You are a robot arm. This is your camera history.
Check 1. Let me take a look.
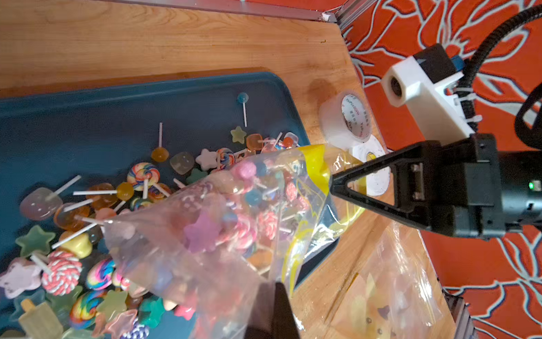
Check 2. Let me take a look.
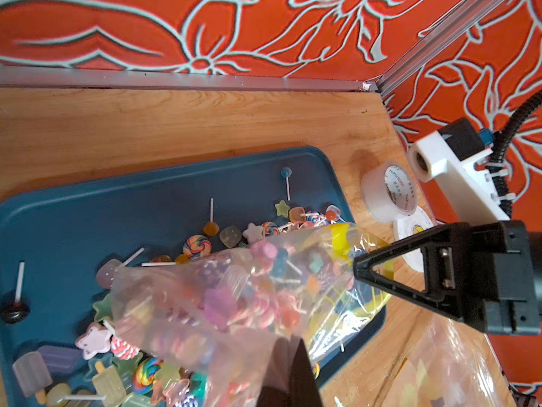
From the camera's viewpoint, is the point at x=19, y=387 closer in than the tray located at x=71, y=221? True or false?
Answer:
true
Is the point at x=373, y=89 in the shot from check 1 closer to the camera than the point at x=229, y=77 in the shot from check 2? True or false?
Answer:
false
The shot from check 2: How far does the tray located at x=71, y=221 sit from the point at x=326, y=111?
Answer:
394 millimetres
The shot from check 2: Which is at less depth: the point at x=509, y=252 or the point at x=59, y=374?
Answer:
the point at x=509, y=252
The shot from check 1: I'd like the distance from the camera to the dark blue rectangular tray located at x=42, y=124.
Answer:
192 millimetres
